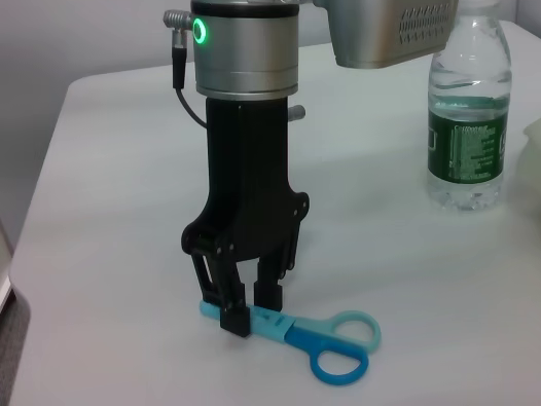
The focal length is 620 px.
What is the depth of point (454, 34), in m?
0.45
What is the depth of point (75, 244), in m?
0.49
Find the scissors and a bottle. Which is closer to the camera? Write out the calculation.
Scissors: at (313, 337), depth: about 38.9 cm
Bottle: at (469, 113), depth: about 45.5 cm
Comparison: 38.9 < 45.5
Closer to the camera: scissors
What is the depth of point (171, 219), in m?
0.52
